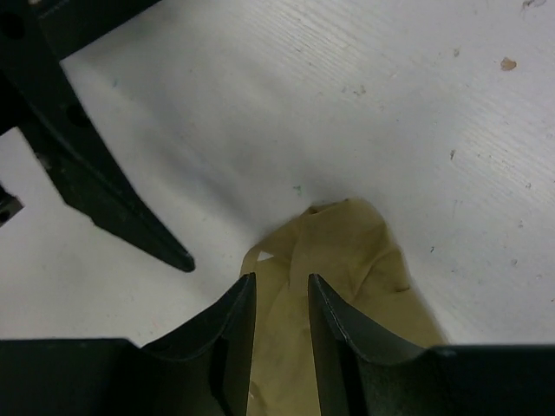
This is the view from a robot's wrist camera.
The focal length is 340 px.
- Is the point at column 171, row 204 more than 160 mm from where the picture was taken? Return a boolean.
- True
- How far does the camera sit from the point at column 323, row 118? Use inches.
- ~7.8 in
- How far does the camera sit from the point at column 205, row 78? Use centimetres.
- ~22.0 cm
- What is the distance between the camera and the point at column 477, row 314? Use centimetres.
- ~19.0 cm
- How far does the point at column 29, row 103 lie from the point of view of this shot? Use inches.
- ~4.5 in
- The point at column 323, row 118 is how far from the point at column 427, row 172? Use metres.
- ~0.065 m
